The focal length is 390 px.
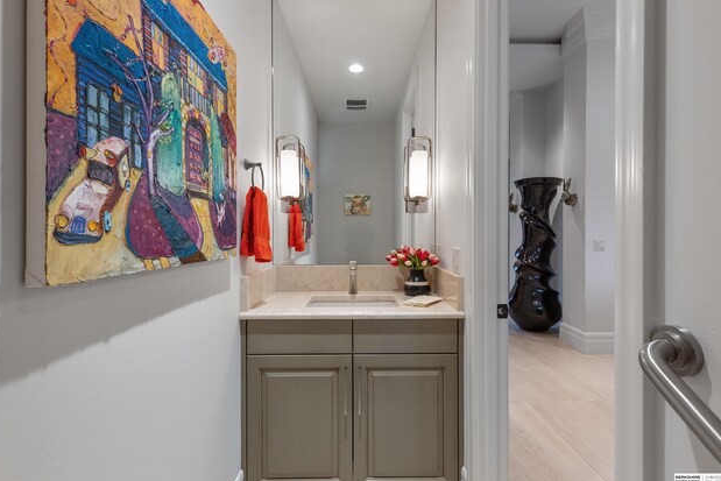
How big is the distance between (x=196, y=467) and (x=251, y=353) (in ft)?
1.82

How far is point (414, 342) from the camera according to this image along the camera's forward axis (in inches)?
70.9

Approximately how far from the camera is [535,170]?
506cm

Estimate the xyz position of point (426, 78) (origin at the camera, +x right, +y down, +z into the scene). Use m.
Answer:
(0.41, -1.00, 2.42)

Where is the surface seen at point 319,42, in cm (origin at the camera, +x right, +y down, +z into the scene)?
(-26, -127, 251)

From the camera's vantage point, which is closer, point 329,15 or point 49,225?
point 49,225

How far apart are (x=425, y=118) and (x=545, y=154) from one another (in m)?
3.25

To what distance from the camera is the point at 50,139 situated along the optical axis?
0.64 meters

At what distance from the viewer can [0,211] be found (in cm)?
60

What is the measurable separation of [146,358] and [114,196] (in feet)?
1.40

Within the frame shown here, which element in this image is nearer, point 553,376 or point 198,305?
point 198,305

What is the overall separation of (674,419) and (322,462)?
1.58 meters

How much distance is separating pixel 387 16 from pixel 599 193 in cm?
271

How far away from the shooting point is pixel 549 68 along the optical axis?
4.36 meters

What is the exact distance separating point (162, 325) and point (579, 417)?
2.60m

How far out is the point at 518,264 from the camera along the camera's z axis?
15.0 feet

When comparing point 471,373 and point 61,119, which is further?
point 471,373

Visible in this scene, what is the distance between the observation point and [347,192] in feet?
8.20

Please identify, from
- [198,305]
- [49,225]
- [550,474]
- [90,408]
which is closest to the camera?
[49,225]

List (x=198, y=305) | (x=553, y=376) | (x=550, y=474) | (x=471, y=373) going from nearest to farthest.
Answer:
(x=198, y=305), (x=471, y=373), (x=550, y=474), (x=553, y=376)

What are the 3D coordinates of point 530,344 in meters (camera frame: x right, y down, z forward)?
(1.77, 1.08, 4.09)

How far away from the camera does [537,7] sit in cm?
357

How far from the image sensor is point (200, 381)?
1320 mm
